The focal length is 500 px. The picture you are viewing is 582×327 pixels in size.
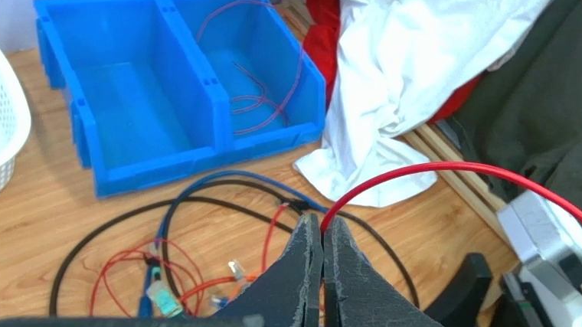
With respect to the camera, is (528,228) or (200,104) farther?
(200,104)

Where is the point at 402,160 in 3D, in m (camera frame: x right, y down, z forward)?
(0.165, -0.004, 0.726)

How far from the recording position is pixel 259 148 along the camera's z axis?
656 mm

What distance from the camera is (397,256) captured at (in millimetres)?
662

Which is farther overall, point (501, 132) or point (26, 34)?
point (501, 132)

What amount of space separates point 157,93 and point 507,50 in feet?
1.616

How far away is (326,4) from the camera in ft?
2.582

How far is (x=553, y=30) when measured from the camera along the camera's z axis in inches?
25.52

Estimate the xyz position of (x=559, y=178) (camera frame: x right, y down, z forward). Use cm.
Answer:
(33.4, 1.9, 59.3)

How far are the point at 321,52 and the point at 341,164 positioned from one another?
0.652 ft

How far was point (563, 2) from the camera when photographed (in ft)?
2.056

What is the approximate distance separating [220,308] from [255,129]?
27.1cm

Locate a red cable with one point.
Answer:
(465,165)

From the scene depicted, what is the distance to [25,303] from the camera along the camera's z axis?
50.5 centimetres

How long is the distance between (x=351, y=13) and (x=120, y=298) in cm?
50.8

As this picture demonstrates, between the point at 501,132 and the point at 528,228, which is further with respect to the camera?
the point at 501,132

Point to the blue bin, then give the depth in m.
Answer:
[129,93], 0.703 m

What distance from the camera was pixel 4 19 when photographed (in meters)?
0.651

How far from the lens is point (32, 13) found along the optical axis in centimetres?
66.7
